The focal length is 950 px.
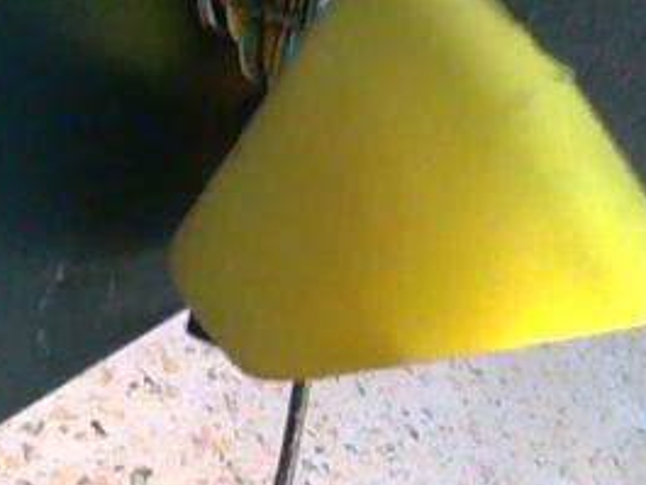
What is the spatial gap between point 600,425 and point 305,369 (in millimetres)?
226

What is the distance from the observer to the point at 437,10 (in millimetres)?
65

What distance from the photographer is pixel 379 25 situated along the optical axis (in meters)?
0.07

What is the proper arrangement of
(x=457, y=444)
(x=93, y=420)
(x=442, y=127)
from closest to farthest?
(x=442, y=127) < (x=93, y=420) < (x=457, y=444)

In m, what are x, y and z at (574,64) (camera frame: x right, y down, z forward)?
(0.017, -0.012, 0.065)

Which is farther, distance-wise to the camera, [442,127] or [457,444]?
[457,444]

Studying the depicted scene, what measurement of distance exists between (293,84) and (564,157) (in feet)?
0.07

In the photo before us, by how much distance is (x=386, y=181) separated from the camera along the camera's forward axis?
0.229 ft

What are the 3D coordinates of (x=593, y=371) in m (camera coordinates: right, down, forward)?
(0.085, 0.041, 0.306)

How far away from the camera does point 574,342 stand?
31.0 centimetres

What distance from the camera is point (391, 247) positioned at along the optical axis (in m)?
0.07

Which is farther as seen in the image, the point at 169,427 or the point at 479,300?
the point at 169,427

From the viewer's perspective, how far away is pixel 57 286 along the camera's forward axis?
0.291 feet

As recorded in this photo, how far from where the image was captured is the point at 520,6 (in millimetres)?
65

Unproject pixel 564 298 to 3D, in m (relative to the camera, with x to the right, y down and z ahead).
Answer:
(0.017, 0.004, 0.068)

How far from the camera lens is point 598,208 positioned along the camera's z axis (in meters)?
0.07

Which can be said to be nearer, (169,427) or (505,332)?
(505,332)

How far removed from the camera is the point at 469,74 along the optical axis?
2.56 inches

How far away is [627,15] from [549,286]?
0.062 ft

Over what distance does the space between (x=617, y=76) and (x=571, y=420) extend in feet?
0.75

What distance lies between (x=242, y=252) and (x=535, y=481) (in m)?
0.19

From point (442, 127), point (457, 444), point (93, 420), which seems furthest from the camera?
point (457, 444)
